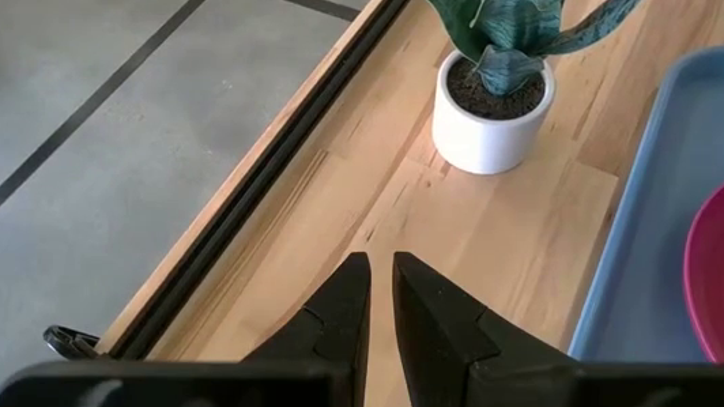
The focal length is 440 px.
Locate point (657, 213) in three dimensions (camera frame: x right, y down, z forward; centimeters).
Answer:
(25.1, 0.8, 38.1)

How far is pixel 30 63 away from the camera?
5.841 ft

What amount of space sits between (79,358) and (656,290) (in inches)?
17.76

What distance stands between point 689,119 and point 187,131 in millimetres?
1477

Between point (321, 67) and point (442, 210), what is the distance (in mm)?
204

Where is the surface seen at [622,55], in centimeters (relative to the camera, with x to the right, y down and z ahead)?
(27.2, -15.5, 46.5)

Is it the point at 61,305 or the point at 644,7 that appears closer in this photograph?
the point at 644,7

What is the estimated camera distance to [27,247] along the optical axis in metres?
1.380

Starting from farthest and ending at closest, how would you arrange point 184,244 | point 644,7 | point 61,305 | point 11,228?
1. point 11,228
2. point 61,305
3. point 644,7
4. point 184,244

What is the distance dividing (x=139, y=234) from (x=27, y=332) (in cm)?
41.1

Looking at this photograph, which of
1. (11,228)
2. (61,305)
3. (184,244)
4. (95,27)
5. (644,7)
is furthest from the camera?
(95,27)

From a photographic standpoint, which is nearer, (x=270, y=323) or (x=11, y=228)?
(x=270, y=323)

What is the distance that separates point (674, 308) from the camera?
34.5 centimetres

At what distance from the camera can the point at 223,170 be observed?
4.792ft

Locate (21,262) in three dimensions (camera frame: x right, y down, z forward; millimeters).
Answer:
(-1092, 187, 1355)

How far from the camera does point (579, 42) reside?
27.5 centimetres

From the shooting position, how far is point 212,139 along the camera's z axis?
1.526m

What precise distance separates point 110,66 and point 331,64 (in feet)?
5.451

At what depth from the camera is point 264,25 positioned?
5.839ft

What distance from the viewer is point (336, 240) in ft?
1.286

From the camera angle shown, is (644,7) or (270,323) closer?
(270,323)

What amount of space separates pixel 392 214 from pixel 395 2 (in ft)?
0.885

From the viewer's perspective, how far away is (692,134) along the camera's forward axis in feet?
1.358
